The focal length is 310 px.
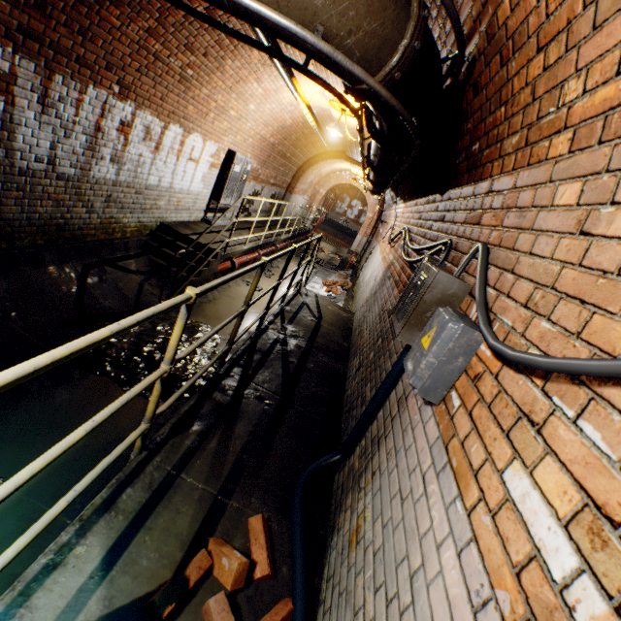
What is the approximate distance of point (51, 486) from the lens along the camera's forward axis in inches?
100

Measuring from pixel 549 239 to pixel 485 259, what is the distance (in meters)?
0.42

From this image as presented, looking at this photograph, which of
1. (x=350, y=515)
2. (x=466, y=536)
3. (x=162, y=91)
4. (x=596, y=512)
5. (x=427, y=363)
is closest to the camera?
(x=596, y=512)

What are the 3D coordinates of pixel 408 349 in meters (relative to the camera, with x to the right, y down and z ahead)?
(0.66, 0.26, 2.09)

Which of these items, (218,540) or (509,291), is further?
(218,540)

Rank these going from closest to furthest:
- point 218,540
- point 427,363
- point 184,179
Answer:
point 427,363 → point 218,540 → point 184,179

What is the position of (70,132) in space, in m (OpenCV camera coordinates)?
(-3.03, -2.25, 3.92)

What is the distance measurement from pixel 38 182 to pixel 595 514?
5.50 metres

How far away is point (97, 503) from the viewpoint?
1.72m

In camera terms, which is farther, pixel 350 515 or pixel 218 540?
pixel 350 515

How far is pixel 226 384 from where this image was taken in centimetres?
304

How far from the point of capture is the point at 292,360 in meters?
4.00

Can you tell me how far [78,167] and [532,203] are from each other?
5280mm

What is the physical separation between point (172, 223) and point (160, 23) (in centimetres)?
360

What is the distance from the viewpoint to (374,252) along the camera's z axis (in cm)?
972

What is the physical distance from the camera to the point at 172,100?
510 cm

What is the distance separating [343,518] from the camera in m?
2.02

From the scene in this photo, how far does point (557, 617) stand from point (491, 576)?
0.68 feet

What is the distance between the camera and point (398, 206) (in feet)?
23.7

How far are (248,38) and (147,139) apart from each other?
4179mm

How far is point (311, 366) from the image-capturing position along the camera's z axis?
4.08 m

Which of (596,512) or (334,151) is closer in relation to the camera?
(596,512)

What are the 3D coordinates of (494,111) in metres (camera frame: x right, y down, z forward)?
(1.09, -1.18, 1.83)
